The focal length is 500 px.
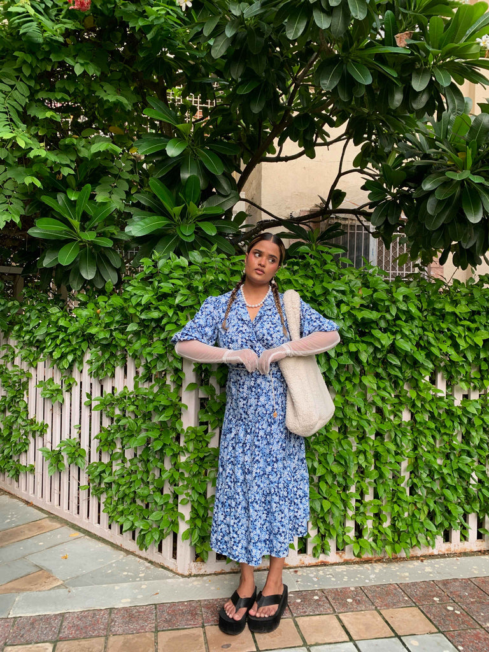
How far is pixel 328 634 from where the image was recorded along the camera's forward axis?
2.33 metres

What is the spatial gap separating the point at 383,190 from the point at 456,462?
1.83m

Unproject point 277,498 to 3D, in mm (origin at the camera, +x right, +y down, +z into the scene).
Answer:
(160, 829, 2377)

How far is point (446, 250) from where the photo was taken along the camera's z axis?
129 inches

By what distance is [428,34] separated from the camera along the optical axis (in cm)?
305

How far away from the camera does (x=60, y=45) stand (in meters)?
3.56

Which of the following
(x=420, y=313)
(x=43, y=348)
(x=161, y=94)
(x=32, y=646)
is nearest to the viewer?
(x=32, y=646)

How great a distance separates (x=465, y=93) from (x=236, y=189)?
4862 mm

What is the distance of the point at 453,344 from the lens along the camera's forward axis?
10.1ft

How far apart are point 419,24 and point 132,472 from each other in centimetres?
332

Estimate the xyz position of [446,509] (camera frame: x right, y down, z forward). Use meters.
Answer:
(1.27, 1.15, 3.11)

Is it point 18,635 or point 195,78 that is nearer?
point 18,635

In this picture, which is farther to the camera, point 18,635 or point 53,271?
point 53,271

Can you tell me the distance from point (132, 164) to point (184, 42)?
956 mm

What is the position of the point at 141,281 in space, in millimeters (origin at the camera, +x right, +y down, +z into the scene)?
(-640, -280, 3088)

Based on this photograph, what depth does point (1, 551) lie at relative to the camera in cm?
310

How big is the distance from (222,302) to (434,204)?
1.39 metres

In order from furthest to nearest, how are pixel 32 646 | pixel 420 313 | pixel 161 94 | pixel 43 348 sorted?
pixel 161 94 > pixel 43 348 > pixel 420 313 > pixel 32 646

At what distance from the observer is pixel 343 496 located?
2.94m

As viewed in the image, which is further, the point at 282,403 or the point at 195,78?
the point at 195,78

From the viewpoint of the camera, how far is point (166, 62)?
3.79 metres

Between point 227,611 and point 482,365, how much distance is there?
2.06 metres

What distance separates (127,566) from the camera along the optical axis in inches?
115
